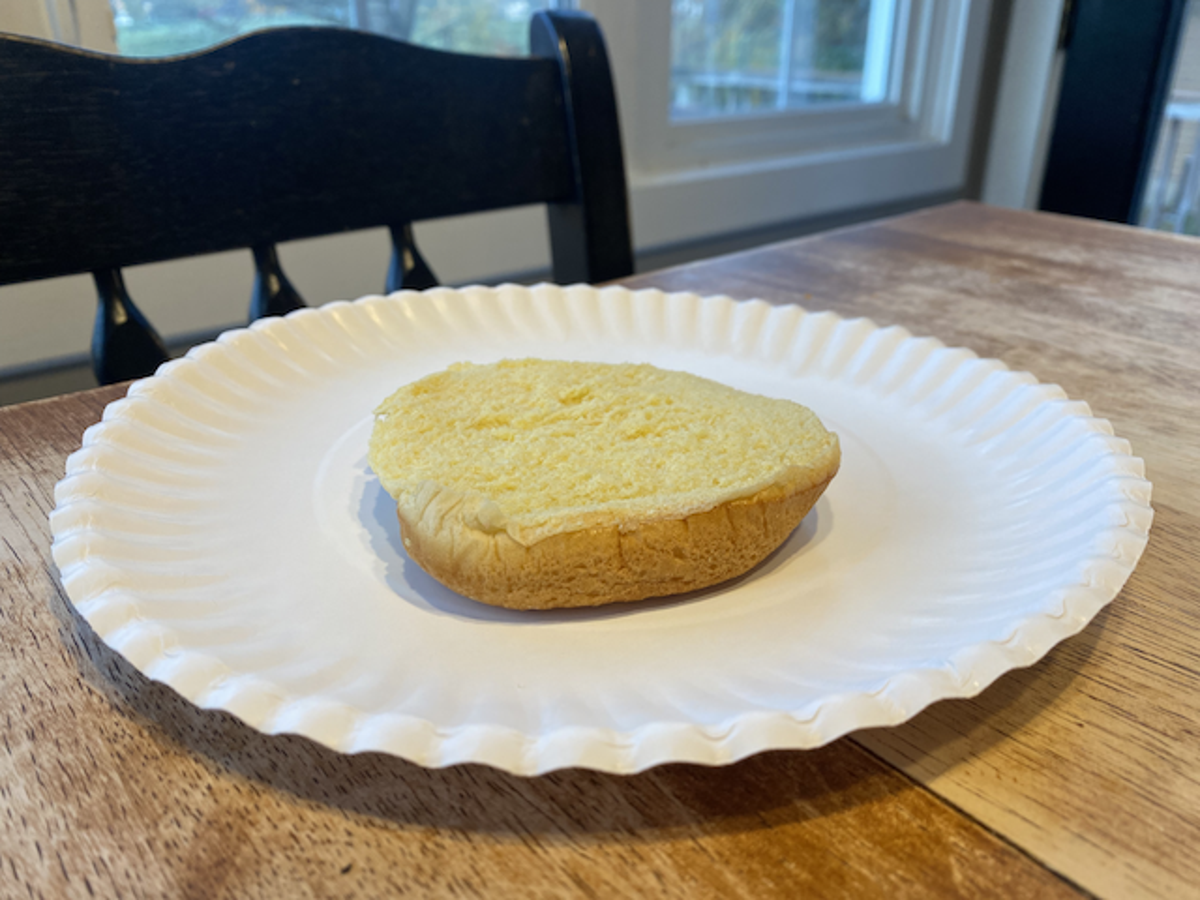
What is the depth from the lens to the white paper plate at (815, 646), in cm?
19.6
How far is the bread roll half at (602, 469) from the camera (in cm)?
21.6
